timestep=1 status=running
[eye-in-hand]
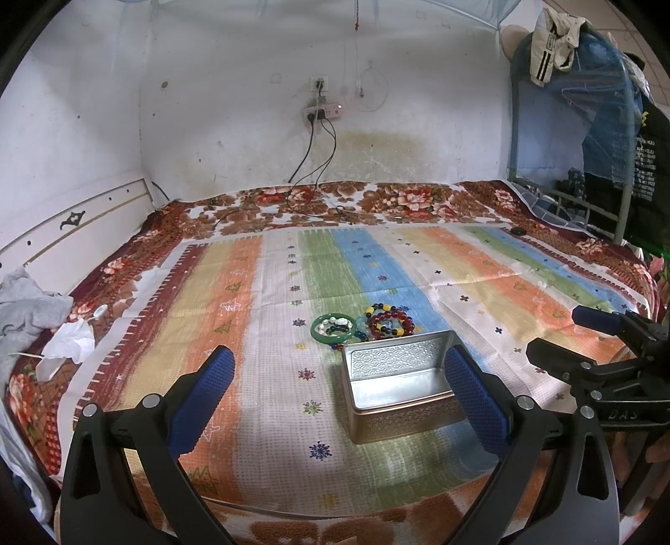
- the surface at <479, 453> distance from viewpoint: 205 mm
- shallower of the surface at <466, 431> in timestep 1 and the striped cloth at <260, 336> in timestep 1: the surface at <466, 431> in timestep 1
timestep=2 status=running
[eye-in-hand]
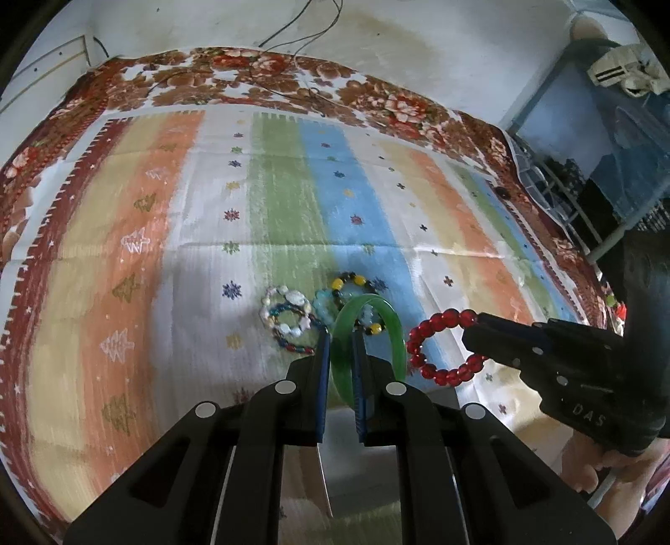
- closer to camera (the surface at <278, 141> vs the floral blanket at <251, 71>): the surface at <278, 141>
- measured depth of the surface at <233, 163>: 379 mm
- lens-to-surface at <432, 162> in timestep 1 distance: 1254 mm
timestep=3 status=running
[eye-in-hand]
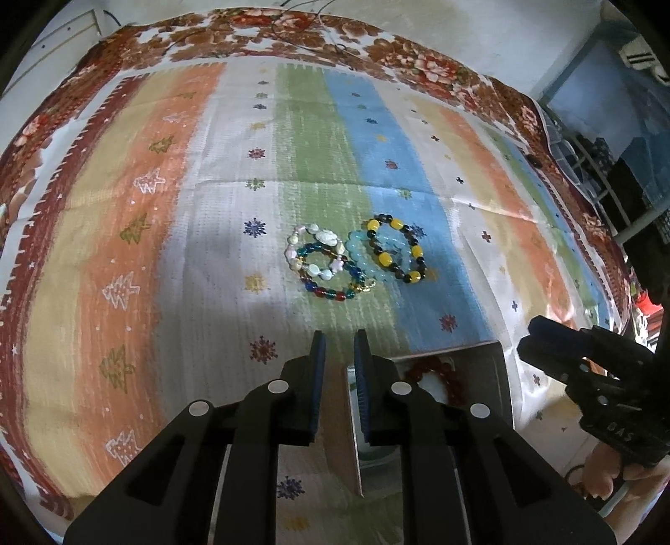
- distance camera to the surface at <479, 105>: 727 mm
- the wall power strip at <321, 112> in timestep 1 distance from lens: 1020 mm
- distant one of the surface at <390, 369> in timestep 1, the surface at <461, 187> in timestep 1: the surface at <461, 187> in timestep 1
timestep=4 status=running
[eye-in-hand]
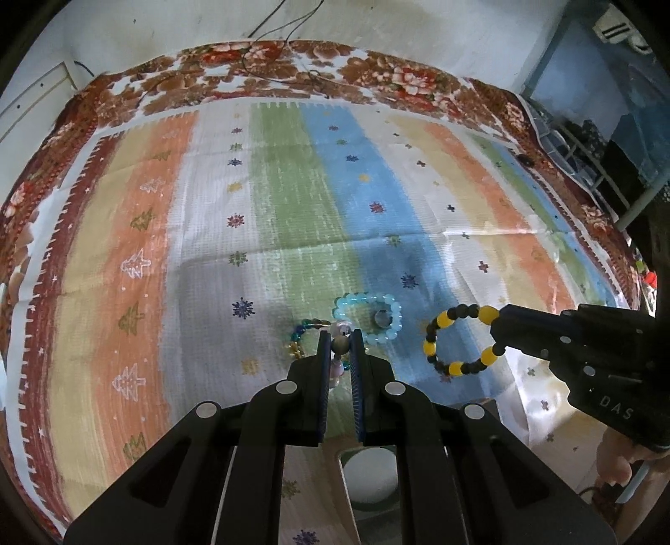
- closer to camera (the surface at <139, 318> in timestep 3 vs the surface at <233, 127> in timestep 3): the surface at <139, 318> in timestep 3
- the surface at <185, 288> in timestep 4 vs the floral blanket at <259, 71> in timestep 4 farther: the floral blanket at <259, 71> in timestep 4
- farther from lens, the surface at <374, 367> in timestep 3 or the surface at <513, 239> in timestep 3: the surface at <513, 239> in timestep 3
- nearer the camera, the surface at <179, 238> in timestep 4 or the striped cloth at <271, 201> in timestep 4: the surface at <179, 238> in timestep 4
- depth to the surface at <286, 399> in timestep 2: 74 mm
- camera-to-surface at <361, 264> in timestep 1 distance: 622 mm
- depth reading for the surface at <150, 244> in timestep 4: 249 mm
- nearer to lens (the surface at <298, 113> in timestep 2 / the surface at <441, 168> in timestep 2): the surface at <298, 113> in timestep 2
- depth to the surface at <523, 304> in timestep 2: 465 mm
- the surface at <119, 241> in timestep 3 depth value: 186 mm
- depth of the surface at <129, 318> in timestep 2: 199 mm
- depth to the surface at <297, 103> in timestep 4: 490 mm
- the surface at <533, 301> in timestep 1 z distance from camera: 460 mm
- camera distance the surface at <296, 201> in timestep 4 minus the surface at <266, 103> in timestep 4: -136 mm
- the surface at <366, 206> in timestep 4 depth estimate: 349 mm
